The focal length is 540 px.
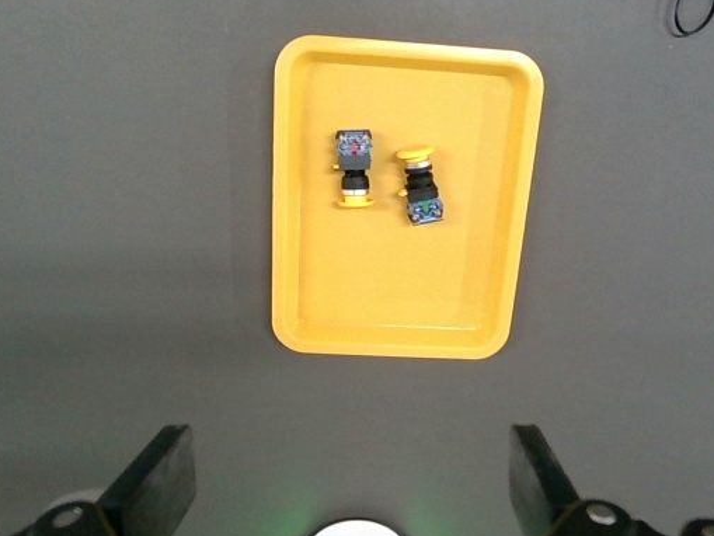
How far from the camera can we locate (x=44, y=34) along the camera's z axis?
539 mm

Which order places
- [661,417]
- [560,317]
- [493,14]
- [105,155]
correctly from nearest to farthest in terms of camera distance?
[493,14]
[105,155]
[560,317]
[661,417]

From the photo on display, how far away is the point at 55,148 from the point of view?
573mm

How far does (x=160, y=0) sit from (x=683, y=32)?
0.53 meters

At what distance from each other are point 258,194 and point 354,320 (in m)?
0.18

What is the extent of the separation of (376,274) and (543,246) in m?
0.19

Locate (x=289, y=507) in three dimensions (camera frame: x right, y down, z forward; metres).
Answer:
(-0.087, 0.310, 0.713)

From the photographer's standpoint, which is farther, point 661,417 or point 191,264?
point 661,417

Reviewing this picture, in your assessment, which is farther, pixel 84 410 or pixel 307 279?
pixel 84 410

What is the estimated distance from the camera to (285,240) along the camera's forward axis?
575 mm

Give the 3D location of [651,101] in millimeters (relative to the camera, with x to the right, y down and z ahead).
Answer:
(312, -176, 556)

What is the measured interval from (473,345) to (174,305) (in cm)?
34.4

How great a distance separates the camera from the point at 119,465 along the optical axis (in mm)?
692

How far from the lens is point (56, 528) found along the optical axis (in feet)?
0.35

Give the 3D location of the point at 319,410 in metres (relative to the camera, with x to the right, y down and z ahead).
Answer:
(-0.046, 0.173, 0.669)

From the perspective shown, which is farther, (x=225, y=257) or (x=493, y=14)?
(x=225, y=257)

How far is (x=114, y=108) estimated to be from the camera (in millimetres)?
561

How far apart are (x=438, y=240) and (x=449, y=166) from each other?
8.3cm

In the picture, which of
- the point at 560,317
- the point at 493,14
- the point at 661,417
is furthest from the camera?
the point at 661,417

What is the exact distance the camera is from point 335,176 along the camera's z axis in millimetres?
579

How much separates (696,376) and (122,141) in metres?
0.72

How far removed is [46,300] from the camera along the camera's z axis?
0.63 metres

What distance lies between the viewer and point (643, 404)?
667mm
